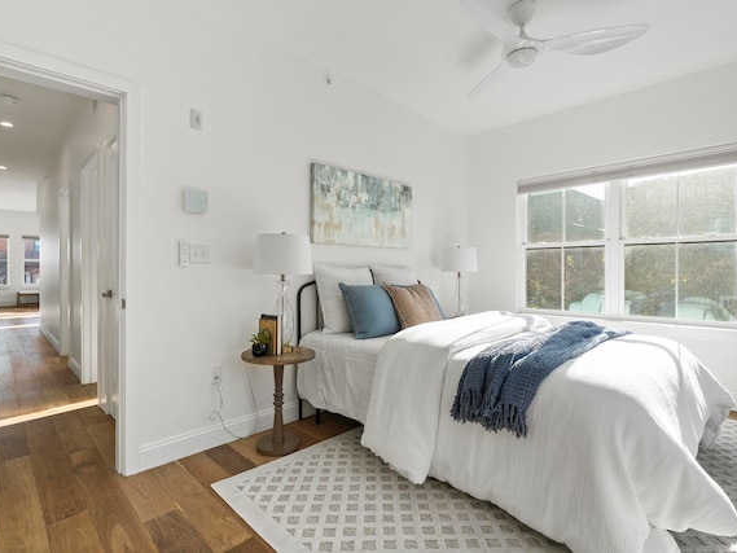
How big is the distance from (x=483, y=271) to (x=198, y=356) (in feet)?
10.9

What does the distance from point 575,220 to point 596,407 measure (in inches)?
119

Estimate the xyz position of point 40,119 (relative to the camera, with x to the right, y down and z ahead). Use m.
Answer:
(-3.38, -1.61, 4.03)

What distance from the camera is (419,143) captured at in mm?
4089

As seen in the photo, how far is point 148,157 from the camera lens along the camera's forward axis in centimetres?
219

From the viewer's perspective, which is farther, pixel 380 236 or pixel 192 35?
pixel 380 236

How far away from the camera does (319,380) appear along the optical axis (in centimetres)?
277

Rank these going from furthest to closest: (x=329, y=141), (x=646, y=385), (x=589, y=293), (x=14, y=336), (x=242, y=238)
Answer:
(x=14, y=336)
(x=589, y=293)
(x=329, y=141)
(x=242, y=238)
(x=646, y=385)

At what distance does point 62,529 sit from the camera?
1.65 metres

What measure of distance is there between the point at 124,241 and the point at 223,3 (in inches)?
59.9

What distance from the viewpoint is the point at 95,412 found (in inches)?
118

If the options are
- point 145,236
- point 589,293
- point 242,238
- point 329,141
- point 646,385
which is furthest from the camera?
point 589,293

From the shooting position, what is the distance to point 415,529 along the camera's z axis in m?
1.71

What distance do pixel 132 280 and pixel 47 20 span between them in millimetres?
1291

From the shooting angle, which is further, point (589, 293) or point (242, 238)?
point (589, 293)

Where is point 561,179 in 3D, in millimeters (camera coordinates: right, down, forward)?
(1931, -975, 4095)

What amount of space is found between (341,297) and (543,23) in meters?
2.24

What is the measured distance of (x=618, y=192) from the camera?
3.80 metres

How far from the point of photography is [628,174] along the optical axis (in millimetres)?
3692

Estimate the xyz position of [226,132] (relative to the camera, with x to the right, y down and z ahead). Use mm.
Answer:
(-914, -919, 2540)

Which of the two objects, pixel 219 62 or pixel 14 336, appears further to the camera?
pixel 14 336

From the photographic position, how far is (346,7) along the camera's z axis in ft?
7.98

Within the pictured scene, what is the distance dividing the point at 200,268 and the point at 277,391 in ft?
2.92
